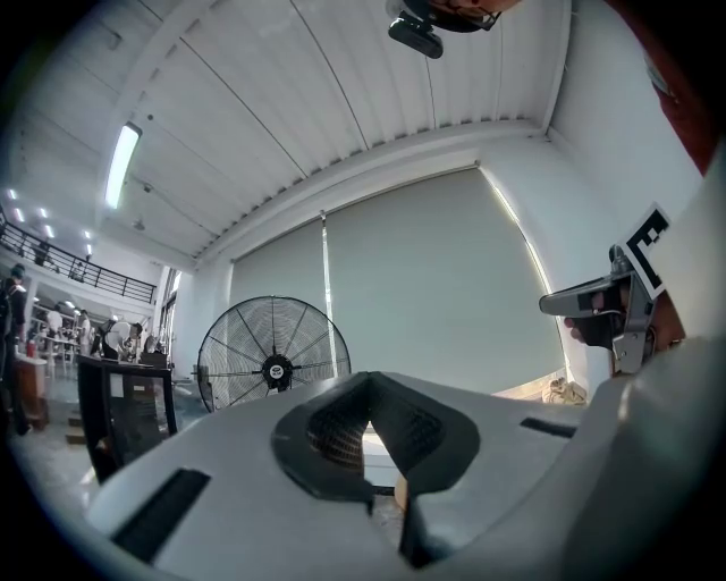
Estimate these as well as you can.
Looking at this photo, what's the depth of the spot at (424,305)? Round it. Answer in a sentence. Along the camera's viewing axis, the spot at (424,305) is 121cm out.
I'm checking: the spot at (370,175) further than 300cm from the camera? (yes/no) no
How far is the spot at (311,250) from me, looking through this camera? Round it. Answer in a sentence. The spot at (311,250) sits 176cm from the camera.
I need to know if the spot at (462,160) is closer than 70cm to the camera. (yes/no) no
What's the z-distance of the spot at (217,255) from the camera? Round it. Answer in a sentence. From the viewpoint of this photo, the spot at (217,255) is 227cm away.
